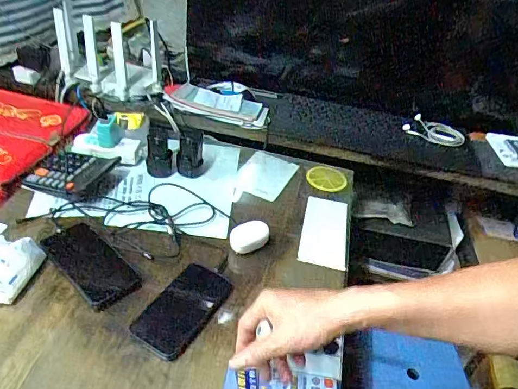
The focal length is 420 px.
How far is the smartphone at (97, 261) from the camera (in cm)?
61.9
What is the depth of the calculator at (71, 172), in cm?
76.1
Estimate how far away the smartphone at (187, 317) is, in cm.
57.4
